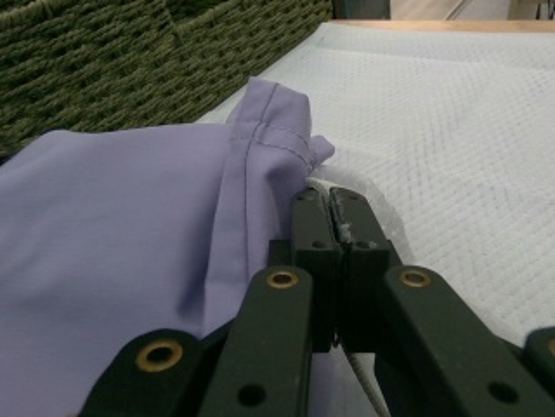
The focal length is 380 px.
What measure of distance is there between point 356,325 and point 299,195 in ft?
0.149

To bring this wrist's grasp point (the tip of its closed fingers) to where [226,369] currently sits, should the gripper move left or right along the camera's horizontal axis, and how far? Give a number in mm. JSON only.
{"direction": "left", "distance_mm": 24}

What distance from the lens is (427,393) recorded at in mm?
52

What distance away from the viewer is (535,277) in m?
0.157

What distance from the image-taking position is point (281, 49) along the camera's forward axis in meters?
0.393

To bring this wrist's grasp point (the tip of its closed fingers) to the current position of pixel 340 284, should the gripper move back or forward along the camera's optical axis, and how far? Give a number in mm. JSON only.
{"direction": "back", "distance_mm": 29}

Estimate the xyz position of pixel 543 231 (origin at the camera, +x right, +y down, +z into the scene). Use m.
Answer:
(0.128, 0.011, 0.171)

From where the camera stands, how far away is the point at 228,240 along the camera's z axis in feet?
0.340

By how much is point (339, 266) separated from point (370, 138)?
7.66 inches

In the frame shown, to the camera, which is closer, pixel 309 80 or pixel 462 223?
pixel 462 223

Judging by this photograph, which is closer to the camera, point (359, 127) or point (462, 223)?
point (462, 223)

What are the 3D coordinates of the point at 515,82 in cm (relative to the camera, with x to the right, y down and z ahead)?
(17.7, -9.4, 26.6)

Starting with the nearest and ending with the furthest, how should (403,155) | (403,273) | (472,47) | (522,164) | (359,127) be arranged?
1. (403,273)
2. (522,164)
3. (403,155)
4. (359,127)
5. (472,47)

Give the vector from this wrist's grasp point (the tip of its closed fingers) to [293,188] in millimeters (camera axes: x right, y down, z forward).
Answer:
(-12, -13, 6)

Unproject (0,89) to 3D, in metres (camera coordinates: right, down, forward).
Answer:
(-0.160, -0.069, 0.229)

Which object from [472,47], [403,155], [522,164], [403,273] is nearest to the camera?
[403,273]

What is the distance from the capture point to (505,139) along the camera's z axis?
8.83 inches

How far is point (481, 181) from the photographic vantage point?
204 mm

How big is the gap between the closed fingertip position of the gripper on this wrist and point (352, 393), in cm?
6.2

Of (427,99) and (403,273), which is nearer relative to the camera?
(403,273)

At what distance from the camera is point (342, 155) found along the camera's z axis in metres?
0.250

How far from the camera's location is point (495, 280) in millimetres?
160

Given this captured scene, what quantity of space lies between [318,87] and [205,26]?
10.7cm

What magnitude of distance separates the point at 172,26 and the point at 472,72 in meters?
0.240

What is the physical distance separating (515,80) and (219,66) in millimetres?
243

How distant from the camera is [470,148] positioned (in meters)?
0.227

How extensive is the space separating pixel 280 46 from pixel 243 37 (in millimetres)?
52
